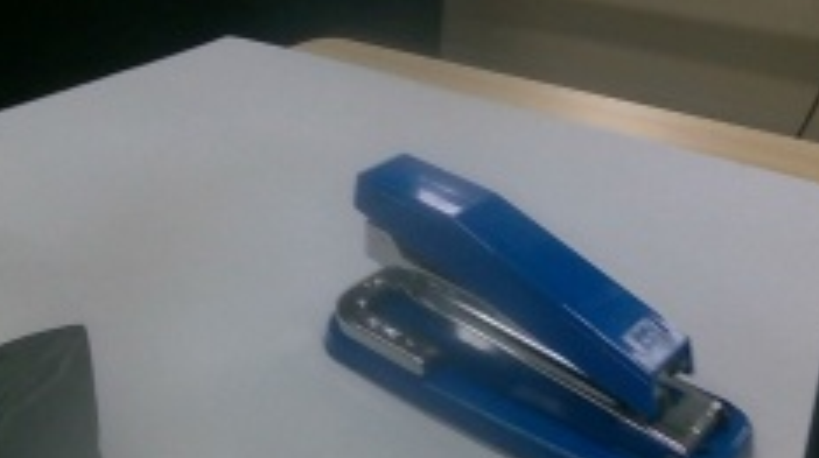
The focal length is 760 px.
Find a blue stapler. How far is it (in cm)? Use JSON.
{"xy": [491, 330], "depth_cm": 22.8}
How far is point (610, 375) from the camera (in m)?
0.201
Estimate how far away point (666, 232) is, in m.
0.317
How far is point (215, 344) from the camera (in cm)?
26.9
